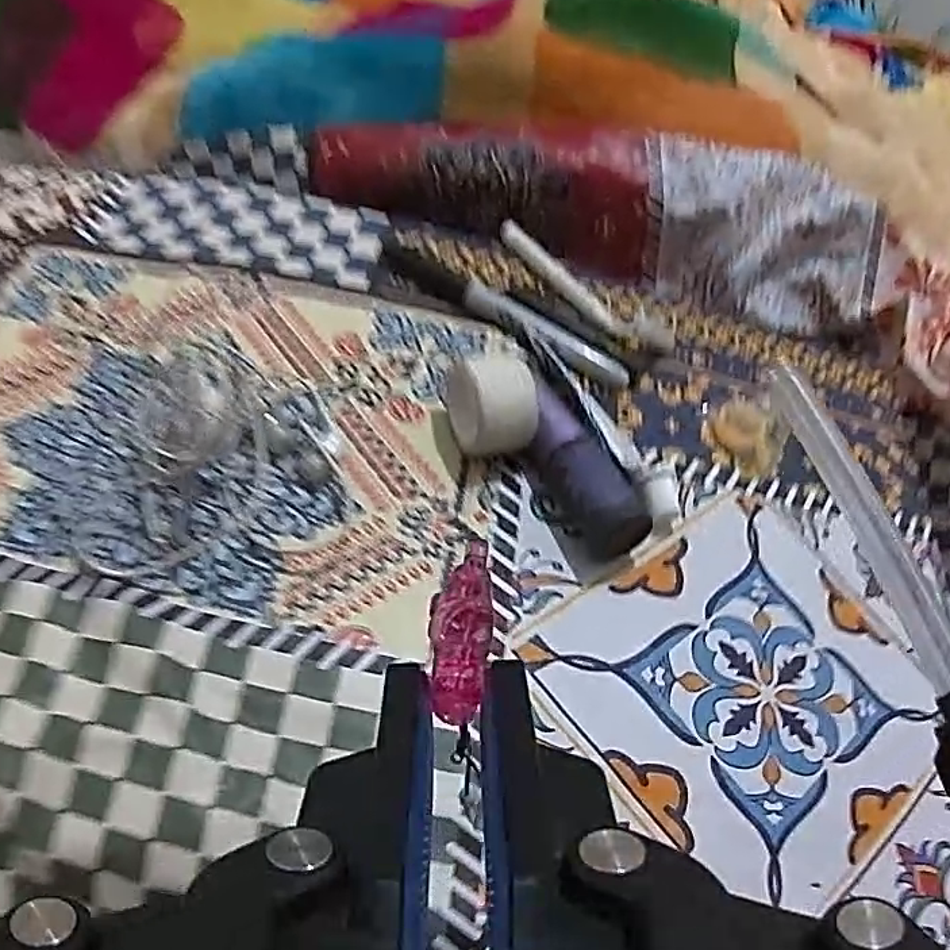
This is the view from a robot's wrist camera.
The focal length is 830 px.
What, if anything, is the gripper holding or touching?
It is holding a small, shiny pink object between its jaws.
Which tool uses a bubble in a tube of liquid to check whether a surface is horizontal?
A spirit level
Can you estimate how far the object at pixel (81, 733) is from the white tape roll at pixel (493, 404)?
0.184m.
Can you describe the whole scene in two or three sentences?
A black gripper reaches in from the bottom of the view with a shiny pink object at its jaws. Below it is a surface covered in many patterns, including a green and white check and a white tile-like design with blue and orange motifs. A white roll, a dark purple cylinder, slim pen-like items and some clear objects lie on it, with a multicoloured fabric behind.
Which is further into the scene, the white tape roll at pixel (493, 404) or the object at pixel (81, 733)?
The white tape roll.
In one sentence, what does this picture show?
A black gripper holds a small pink object above a brightly patterned patchwork-like surface scattered with small items.
